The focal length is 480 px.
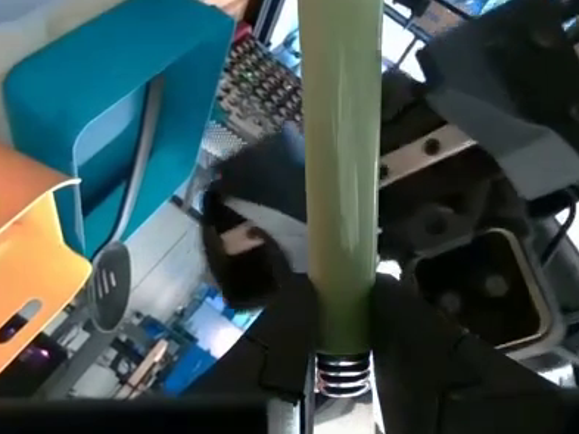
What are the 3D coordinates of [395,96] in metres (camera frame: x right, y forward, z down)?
(0.041, 0.185, -0.047)

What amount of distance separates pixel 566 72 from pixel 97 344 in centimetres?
297.9

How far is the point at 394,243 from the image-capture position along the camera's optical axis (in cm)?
18.9

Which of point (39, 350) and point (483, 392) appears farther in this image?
point (39, 350)

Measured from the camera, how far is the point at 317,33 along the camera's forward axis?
7.8 cm

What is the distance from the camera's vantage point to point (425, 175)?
0.176m

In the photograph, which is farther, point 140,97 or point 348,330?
point 140,97

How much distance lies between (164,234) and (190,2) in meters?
4.226

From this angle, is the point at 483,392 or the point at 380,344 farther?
the point at 380,344

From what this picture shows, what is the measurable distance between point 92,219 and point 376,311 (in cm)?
49.8

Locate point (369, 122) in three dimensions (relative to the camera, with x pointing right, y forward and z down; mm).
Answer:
(14, 83, -16)

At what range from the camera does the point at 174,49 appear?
354 millimetres

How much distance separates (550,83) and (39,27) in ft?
1.005

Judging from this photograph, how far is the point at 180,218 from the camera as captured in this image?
14.933 ft

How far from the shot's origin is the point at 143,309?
4.655 meters

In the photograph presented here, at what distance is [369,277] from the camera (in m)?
0.094

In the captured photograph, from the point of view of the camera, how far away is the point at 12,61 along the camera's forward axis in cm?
31.0
